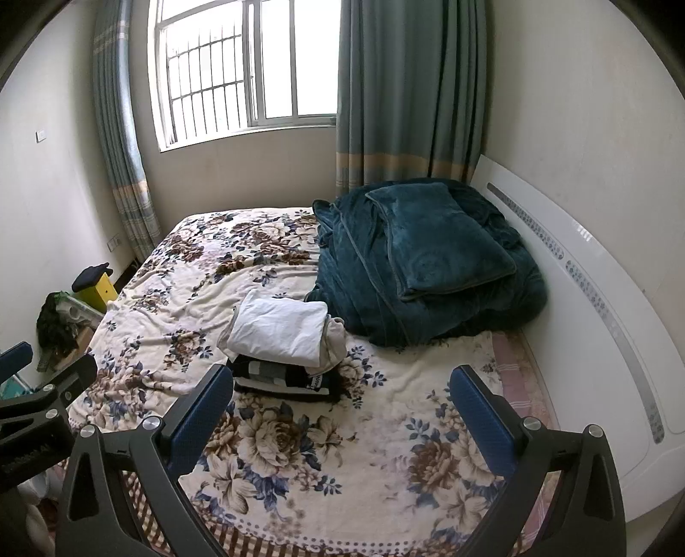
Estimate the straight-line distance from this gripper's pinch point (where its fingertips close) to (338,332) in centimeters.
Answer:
54.0

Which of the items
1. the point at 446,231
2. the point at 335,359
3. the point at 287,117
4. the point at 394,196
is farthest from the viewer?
the point at 287,117

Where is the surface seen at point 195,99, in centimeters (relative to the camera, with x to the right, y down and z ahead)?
(-110.6, -148.2, 136.4)

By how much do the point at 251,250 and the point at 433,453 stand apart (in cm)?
113.3

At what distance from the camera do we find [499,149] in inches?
43.82

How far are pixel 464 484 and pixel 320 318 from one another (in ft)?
1.969

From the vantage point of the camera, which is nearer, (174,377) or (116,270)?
(174,377)

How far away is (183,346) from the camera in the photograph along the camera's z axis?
0.794 metres

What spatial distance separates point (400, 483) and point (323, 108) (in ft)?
6.432

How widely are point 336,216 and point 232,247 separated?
549mm

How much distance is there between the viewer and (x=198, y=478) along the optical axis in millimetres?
477

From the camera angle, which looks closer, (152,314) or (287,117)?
(152,314)

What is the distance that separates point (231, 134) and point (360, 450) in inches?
76.50

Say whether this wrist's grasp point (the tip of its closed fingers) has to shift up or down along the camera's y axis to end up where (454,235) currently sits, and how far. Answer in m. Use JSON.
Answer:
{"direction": "up", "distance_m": 0.234}

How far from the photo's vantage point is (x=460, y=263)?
75.4 centimetres

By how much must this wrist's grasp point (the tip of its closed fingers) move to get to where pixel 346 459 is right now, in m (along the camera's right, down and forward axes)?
(0.015, 0.384, 0.435)

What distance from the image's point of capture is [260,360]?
632mm

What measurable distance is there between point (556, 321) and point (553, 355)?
122mm

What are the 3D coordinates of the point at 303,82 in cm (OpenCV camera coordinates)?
(-24.0, -137.5, 129.0)

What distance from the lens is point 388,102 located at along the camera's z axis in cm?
120.4

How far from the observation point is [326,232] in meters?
1.200

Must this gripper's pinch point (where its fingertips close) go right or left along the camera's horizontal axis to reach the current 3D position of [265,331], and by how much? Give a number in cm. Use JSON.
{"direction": "left", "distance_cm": 18.5}

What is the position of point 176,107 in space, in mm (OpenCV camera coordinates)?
(-1297, -1469, 1374)

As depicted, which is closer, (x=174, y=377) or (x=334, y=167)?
(x=174, y=377)

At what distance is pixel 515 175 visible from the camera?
0.975m

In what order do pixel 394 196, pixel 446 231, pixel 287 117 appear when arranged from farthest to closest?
pixel 287 117 > pixel 394 196 > pixel 446 231

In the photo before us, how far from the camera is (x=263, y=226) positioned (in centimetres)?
138.9
